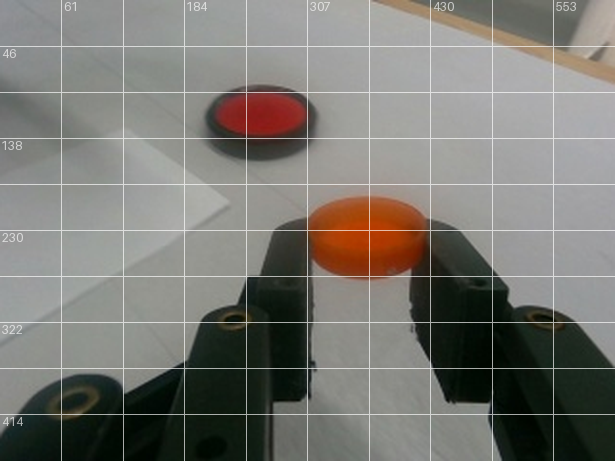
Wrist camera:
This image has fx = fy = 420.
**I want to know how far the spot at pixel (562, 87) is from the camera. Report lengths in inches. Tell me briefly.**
Estimated at 12.8 inches.

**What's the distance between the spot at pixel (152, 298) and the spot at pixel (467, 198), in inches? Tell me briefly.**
Roughly 6.6 inches in a straight line.

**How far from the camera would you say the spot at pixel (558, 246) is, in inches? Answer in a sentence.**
It's about 7.9 inches away.

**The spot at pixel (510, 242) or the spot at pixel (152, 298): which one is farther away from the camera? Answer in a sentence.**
The spot at pixel (510, 242) is more distant.

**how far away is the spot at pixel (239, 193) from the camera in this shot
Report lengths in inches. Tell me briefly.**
Approximately 8.9 inches.

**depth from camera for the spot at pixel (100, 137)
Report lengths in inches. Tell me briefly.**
Approximately 10.1 inches.

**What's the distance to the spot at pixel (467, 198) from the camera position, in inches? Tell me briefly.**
Around 8.9 inches.

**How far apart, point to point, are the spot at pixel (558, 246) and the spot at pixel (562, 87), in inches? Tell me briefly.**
Estimated: 7.5 inches.

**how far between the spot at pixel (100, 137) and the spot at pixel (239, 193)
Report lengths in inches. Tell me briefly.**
Just about 4.0 inches.

